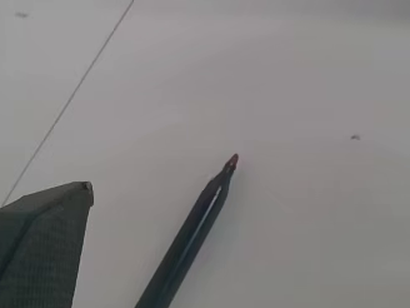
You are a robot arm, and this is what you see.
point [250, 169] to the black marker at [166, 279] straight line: 60 mm
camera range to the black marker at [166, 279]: 180 mm
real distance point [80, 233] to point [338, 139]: 135 mm
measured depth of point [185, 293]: 190 mm
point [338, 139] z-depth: 204 mm
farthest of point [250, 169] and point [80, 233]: point [250, 169]
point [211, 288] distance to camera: 187 mm
